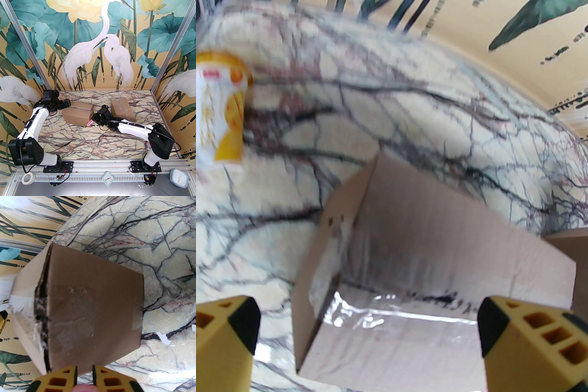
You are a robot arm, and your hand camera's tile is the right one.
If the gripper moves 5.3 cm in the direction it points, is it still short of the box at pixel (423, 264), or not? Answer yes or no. no
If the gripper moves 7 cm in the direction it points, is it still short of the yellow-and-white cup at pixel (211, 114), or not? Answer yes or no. yes
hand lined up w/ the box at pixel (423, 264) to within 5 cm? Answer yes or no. yes
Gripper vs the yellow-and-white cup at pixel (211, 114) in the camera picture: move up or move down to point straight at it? up
